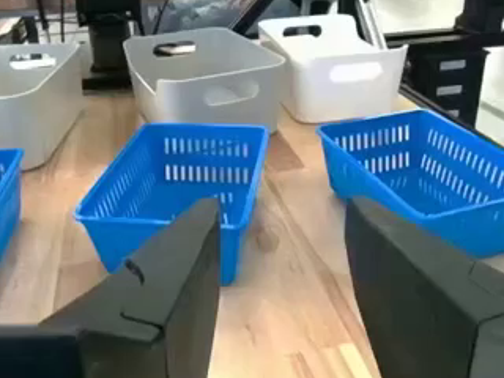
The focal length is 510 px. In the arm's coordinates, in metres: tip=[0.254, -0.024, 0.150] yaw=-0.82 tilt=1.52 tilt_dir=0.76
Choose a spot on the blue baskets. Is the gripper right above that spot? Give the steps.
Blue baskets: at (177, 186)
Spot straight below the gripper: below the picture
Error right in the picture ≈ -0.077 m
Error up in the picture ≈ 0.311 m
Picture right, in the arm's axes = (cos(yaw), sin(yaw)) = (cos(-0.82), sin(-0.82)) = (0.682, -0.731)
Picture up, in the arm's axes = (-sin(yaw), cos(yaw)) = (0.731, 0.682)
Move = error right · picture right + error up · picture up = -0.077 · (0.682, -0.731) + 0.311 · (0.731, 0.682) = (0.175, 0.268) m
Target = tip + move = (0.254, -0.024) + (0.175, 0.268) = (0.429, 0.244) m
Distance to move = √(0.175² + 0.268²) = 0.320 m
Lined up (within 0.02 m)? 0.320 ≥ 0.02, so no
